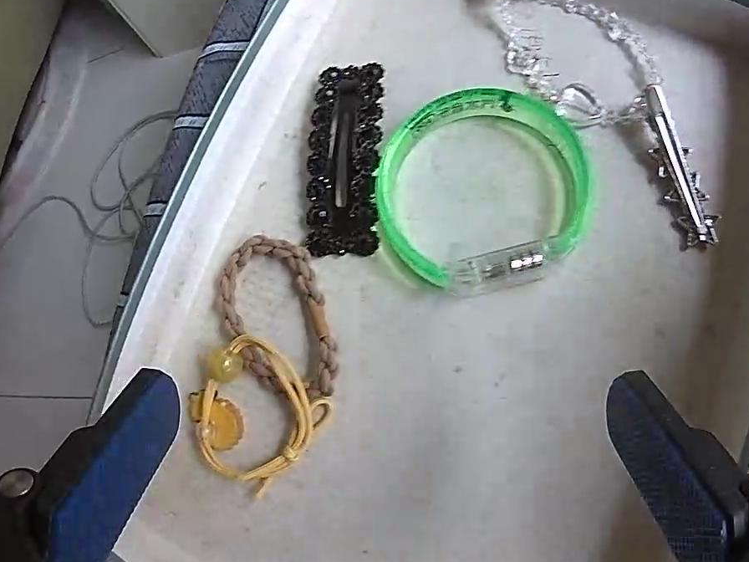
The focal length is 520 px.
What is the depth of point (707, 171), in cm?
17.5
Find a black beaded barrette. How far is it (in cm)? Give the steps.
Position in the image: (346, 135)
Opposite edges: (308, 158), (378, 160)
Size in the image = √((378 − 308)² + (160 − 158)²) = 70 px
Actual size ≈ 2.7 cm
Depth = focal length × actual size / size in the image = 520 × 2.7 / 70 = 20.1 cm
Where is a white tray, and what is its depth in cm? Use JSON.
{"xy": [462, 558], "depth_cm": 15.0}
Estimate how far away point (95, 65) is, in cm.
99.3
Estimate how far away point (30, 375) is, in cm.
80.1
